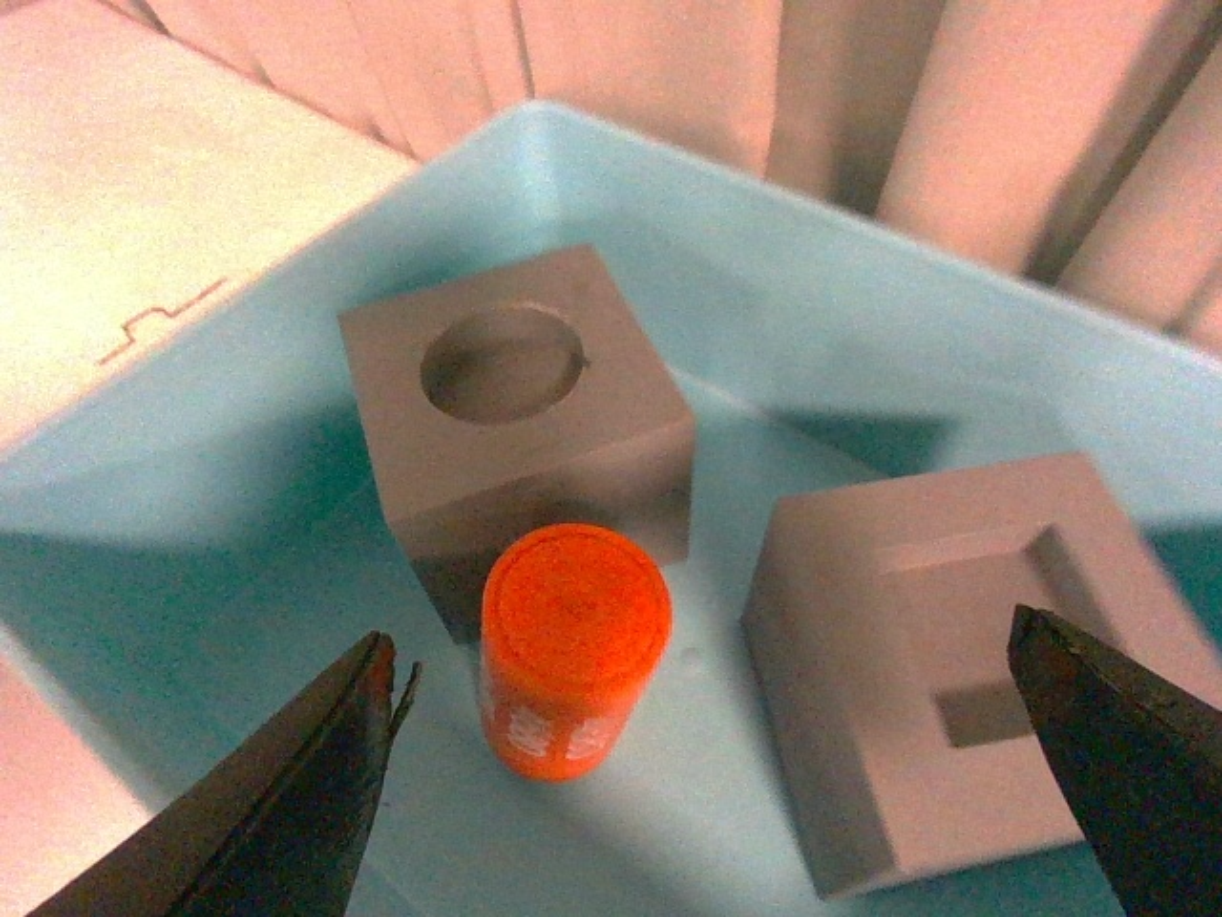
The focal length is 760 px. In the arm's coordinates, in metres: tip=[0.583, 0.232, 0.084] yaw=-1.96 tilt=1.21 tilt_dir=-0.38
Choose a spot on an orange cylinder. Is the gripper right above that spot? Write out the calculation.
Orange cylinder: at (575, 648)
Going straight down, the gripper lands at: (649, 881)
Offset right in the image: about -0.017 m
Offset up in the image: about 0.031 m
Image right, in the arm's axes = (cos(yaw), sin(yaw)) = (cos(-1.96), sin(-1.96)) = (-0.379, -0.925)
Image up, in the arm's axes = (-sin(yaw), cos(yaw)) = (0.925, -0.379)
Move = offset right * image right + offset up * image up = -0.017 * (-0.379, -0.925) + 0.031 * (0.925, -0.379) = (0.035, 0.004) m
New position = tip + move = (0.583, 0.232) + (0.035, 0.004) = (0.618, 0.236) m
Distance to move = sqrt(0.035^2 + 0.004^2) = 0.035 m
Lined up (within 0.02 m)? 0.035 >= 0.02, so no
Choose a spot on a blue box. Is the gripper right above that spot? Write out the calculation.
Blue box: at (802, 251)
Going straight down, the gripper lands at: (649, 881)
Offset right in the image: about 0.055 m
Offset up in the image: about 0.176 m
Image right, in the arm's axes = (cos(yaw), sin(yaw)) = (cos(-1.96), sin(-1.96)) = (-0.379, -0.925)
Image up, in the arm's axes = (-sin(yaw), cos(yaw)) = (0.925, -0.379)
Move = offset right * image right + offset up * image up = 0.055 * (-0.379, -0.925) + 0.176 * (0.925, -0.379) = (0.142, -0.118) m
New position = tip + move = (0.583, 0.232) + (0.142, -0.118) = (0.725, 0.114) m
Distance to move = sqrt(0.142^2 + (-0.118)^2) = 0.185 m
Lined up (within 0.02 m)? 0.185 >= 0.02, so no
